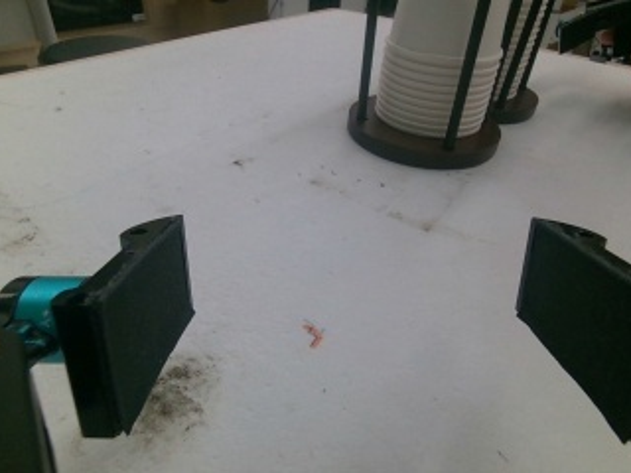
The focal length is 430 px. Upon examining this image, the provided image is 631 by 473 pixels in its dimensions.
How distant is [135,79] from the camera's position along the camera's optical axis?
37.5 cm

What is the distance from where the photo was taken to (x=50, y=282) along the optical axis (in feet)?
0.266

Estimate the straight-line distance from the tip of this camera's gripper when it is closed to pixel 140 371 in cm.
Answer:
5.7

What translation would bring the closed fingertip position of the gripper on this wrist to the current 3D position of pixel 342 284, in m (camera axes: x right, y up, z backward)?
(0.002, -0.013, -0.072)

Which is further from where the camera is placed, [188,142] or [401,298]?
[188,142]

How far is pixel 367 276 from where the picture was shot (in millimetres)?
191

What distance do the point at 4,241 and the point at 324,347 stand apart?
0.154 meters

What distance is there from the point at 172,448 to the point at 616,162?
0.335 metres

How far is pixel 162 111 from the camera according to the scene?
0.322 m

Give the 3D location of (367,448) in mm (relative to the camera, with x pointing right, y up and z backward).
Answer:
(16, -64, -129)

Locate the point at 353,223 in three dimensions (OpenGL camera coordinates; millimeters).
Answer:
(20, 7, -223)

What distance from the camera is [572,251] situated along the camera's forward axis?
86 mm

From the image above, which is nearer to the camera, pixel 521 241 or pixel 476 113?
pixel 521 241

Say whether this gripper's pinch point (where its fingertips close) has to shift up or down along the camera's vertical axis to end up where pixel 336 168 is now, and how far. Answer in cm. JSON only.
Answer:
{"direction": "up", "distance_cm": 5.0}

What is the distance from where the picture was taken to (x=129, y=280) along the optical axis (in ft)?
0.250

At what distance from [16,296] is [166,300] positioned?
0.028 metres

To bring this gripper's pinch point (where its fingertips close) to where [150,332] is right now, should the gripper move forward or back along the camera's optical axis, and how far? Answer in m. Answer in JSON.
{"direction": "back", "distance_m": 0.029}

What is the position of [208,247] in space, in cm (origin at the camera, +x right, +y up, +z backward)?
(-5.0, -0.5, -19.9)

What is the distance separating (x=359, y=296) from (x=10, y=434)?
14.4 cm

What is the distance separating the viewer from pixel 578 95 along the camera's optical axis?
0.420 metres

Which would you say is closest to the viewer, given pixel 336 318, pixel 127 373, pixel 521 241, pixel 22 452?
pixel 22 452

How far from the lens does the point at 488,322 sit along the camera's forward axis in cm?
17.4

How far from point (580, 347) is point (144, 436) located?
4.65 inches

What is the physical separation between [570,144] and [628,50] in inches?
7.07

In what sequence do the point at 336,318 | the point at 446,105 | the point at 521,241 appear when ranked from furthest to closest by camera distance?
the point at 446,105 > the point at 521,241 > the point at 336,318

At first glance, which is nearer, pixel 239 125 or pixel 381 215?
pixel 381 215

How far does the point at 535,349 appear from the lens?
164 millimetres
